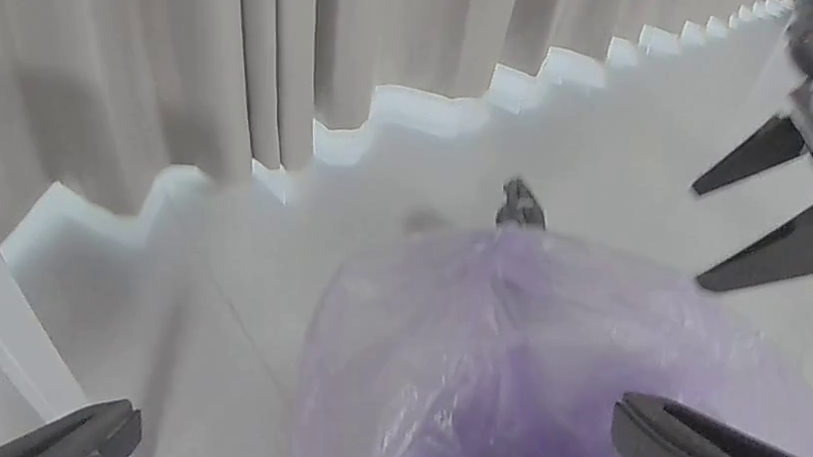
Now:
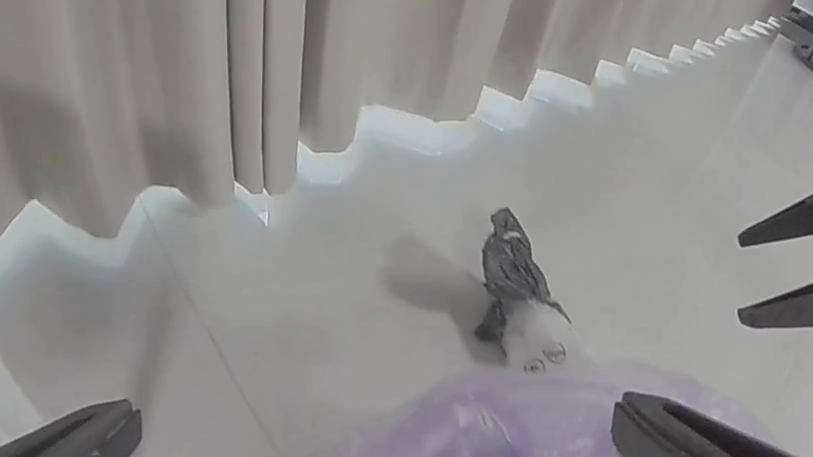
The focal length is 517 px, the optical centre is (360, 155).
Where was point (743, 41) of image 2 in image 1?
[757, 19]
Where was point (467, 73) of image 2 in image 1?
[480, 51]
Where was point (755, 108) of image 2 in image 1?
[769, 85]
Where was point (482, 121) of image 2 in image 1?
[495, 102]
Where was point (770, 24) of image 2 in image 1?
[784, 1]
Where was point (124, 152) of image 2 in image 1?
[144, 132]
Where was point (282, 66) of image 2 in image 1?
[295, 46]
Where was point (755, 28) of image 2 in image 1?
[768, 5]
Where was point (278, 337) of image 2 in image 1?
[296, 308]
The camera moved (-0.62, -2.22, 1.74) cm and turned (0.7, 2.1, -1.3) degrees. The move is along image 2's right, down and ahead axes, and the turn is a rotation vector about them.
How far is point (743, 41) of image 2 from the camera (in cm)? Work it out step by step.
Same point in image 1: (757, 19)
Lens distortion: too large to triangulate
Depth ≈ 179.8 cm
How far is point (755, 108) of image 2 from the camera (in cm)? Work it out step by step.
Same point in image 1: (769, 85)
Lens distortion: too large to triangulate
Depth ≈ 128.7 cm
